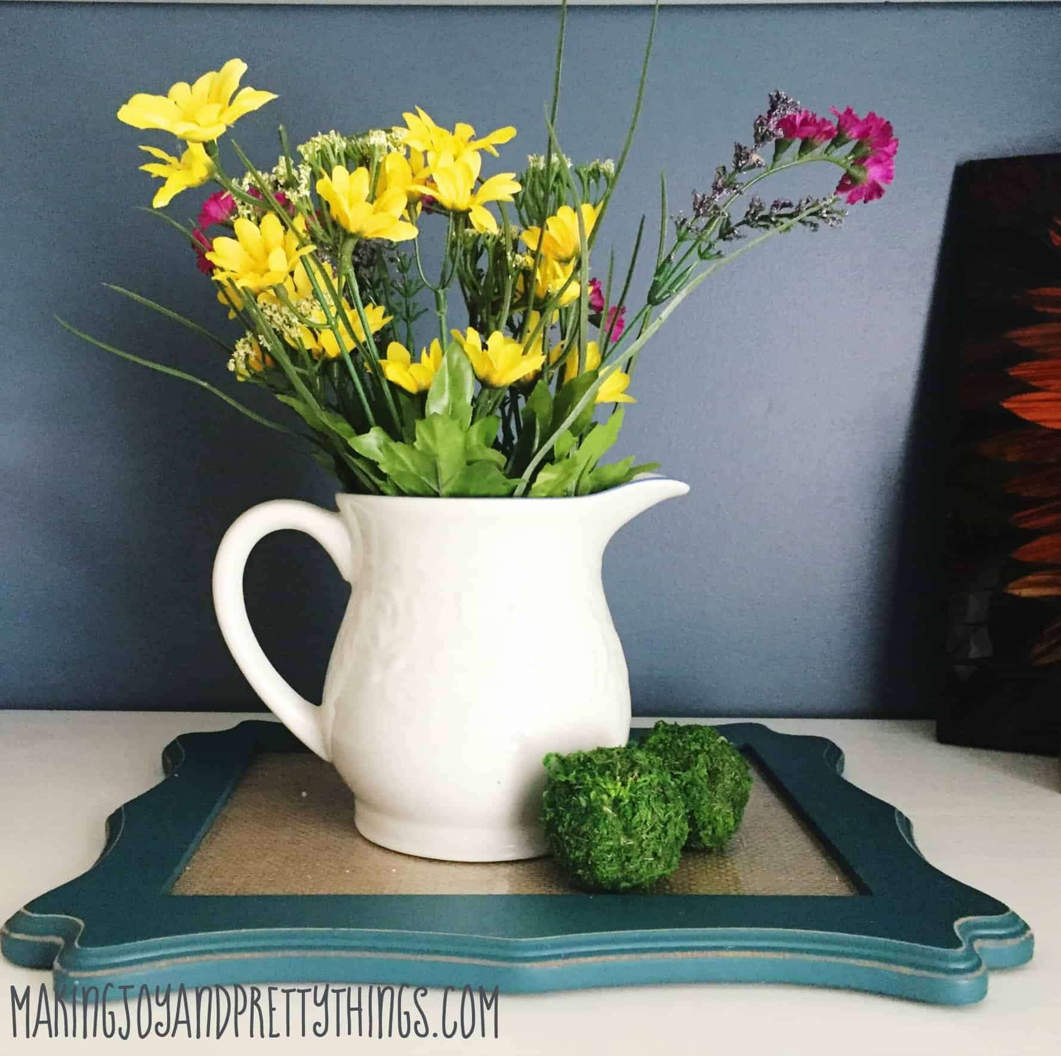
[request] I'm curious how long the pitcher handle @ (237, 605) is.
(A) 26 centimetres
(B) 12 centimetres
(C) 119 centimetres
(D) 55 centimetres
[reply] B
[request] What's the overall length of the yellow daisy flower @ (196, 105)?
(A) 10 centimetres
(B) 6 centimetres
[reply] B
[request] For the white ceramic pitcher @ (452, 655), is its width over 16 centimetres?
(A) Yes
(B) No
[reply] A
